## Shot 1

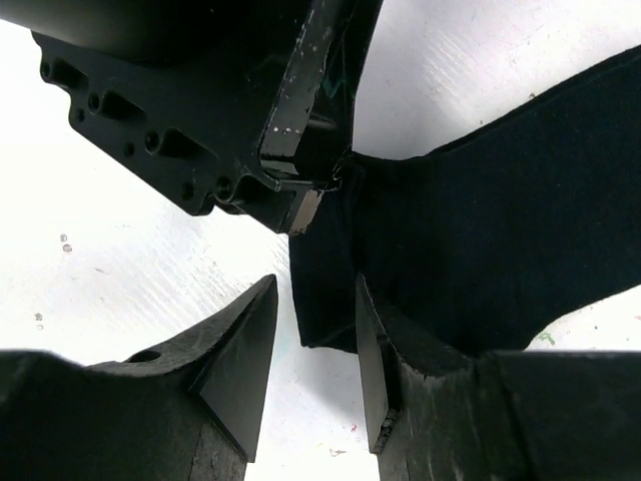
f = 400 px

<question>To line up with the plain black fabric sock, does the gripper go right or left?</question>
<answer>right</answer>
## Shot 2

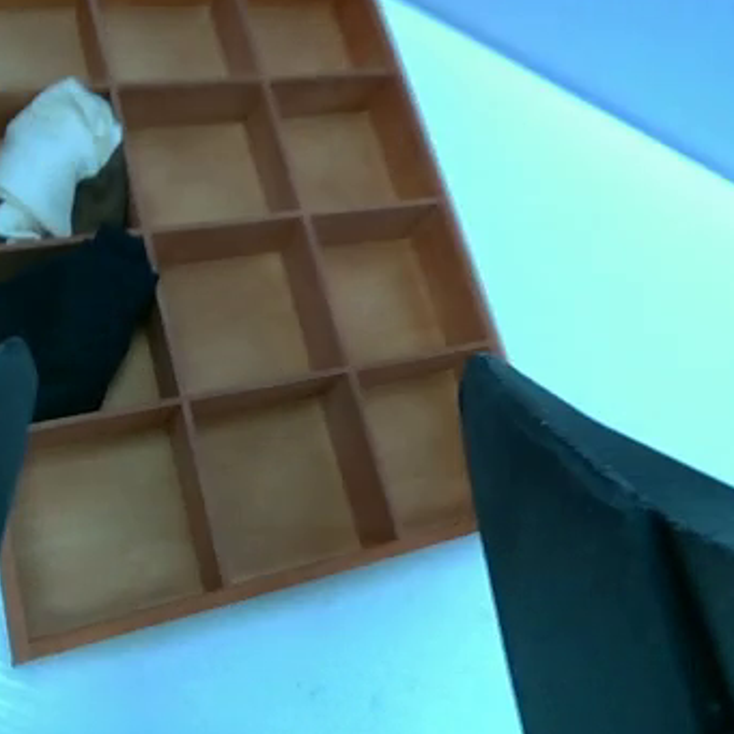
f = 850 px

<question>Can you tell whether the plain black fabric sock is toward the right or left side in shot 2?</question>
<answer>left</answer>
